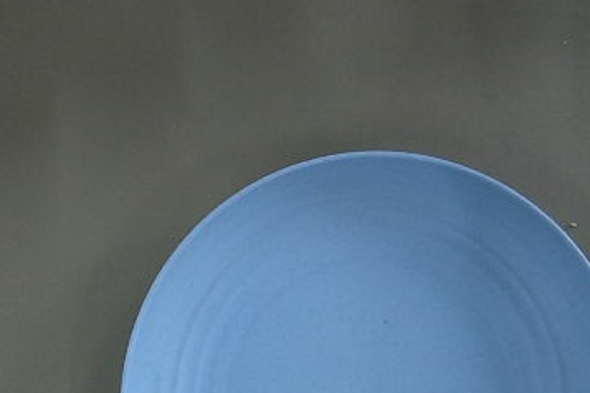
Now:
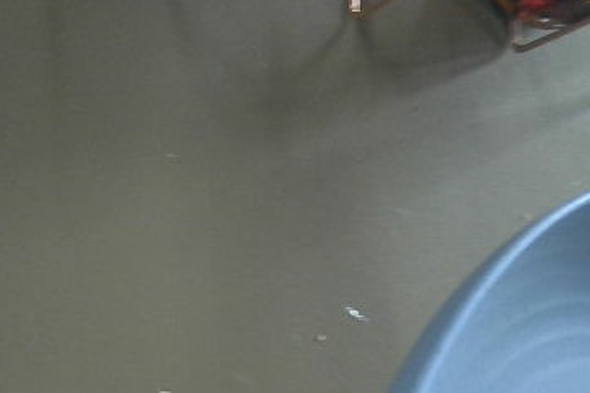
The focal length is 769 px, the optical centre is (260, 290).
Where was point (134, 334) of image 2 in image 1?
[545, 181]
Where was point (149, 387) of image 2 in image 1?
[559, 221]
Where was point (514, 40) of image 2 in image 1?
out of view
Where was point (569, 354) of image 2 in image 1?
out of view
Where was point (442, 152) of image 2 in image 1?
out of view
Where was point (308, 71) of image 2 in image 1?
out of view
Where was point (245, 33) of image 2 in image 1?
out of view
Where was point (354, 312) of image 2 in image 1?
out of view
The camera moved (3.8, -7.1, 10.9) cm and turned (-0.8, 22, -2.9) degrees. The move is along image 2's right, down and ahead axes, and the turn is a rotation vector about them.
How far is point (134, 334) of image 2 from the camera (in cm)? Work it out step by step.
Match in image 1: (545, 181)
Lens distortion: small
Corrected for the turn = (545, 181) rotated by (0.8, -22, 2.9) degrees = (243, 184)
Parallax in y = 184 - 334 = -150 px
Pixels from centre = 184 - 290 = -106 px
Depth = (focal length · move down - pixels from centre · move ahead) / parallax = (769 · (-7.1) - (-106) · 10.9) / (-150) = (-5459.9 - (-1155.4)) / (-150) = -4304.5 / (-150) = 28.7 cm
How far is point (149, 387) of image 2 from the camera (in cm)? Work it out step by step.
Match in image 1: (559, 221)
Lens distortion: small
Corrected for the turn = (559, 221) rotated by (0.8, -22, 2.9) degrees = (253, 222)
Parallax in y = 222 - 387 = -165 px
Pixels from centre = 222 - 290 = -68 px
Depth = (focal length · move down - pixels from centre · move ahead) / parallax = (769 · (-7.1) - (-68) · 10.9) / (-165) = (-5459.9 - (-741.2)) / (-165) = -4718.7 / (-165) = 28.6 cm
